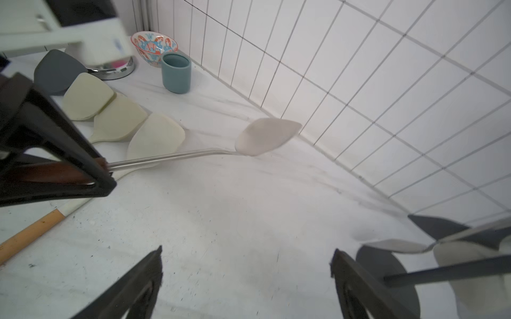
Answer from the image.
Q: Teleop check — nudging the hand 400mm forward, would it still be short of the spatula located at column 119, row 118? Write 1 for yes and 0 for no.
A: 0
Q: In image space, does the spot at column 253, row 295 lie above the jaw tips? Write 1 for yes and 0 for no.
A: 0
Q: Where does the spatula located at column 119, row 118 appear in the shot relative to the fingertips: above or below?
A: above
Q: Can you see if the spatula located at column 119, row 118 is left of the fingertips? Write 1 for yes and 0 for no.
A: 1
